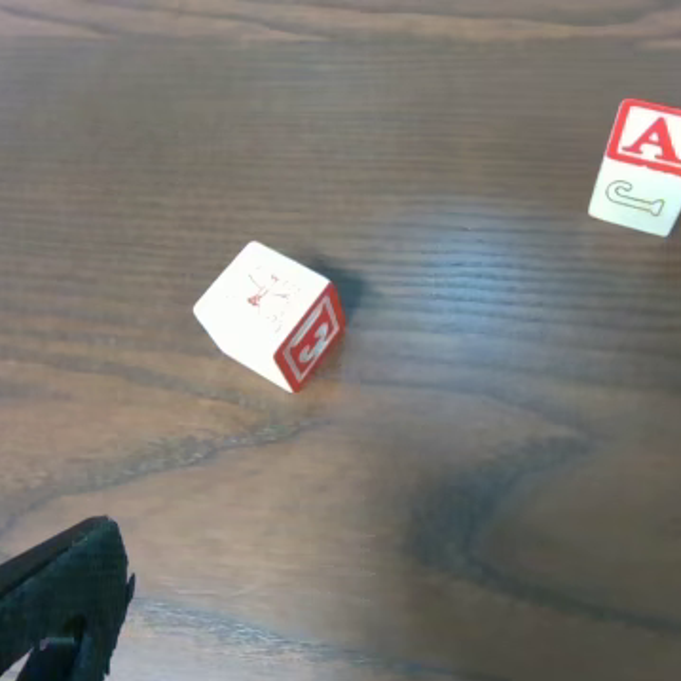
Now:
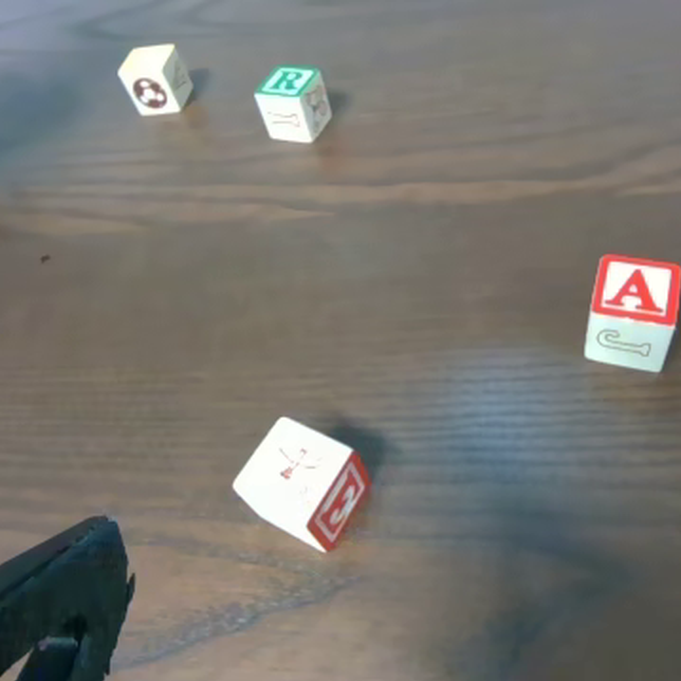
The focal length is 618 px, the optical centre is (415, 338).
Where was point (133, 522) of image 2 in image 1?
[82, 351]
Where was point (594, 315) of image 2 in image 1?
[608, 162]
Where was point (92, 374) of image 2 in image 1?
[37, 191]
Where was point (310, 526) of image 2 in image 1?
[277, 358]
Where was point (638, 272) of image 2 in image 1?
[661, 120]
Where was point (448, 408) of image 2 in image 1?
[435, 256]
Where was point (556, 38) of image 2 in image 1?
out of view
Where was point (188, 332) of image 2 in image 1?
[150, 154]
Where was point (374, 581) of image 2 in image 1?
[342, 425]
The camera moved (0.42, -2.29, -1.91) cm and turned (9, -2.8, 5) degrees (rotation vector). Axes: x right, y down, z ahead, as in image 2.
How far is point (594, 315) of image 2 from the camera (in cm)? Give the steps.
Same point in image 1: (608, 162)
Lens distortion: small
With the camera's turn undone = (608, 162) rotated by (-9, 2.8, -5) degrees = (623, 244)
Disparity in y = 244 - 315 = -71 px
Pixels from centre = 244 - 338 = -94 px
Depth = (focal length · move down - pixels from centre · move ahead) / disparity = (618 · (-2.29) - (-94) · (-1.91)) / (-71) = (-1415.22 - 179.54) / (-71) = -1594.76 / (-71) = 22.5 cm
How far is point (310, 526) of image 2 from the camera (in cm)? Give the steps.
Same point in image 1: (277, 358)
Lens distortion: small
With the camera's turn undone = (277, 358) rotated by (-9, 2.8, -5) degrees = (313, 467)
Disparity in y = 467 - 526 = -59 px
Pixels from centre = 467 - 338 = 129 px
Depth = (focal length · move down - pixels from centre · move ahead) / disparity = (618 · (-2.29) - 129 · (-1.91)) / (-59) = (-1415.22 - (-246.39)) / (-59) = -1168.83 / (-59) = 19.8 cm
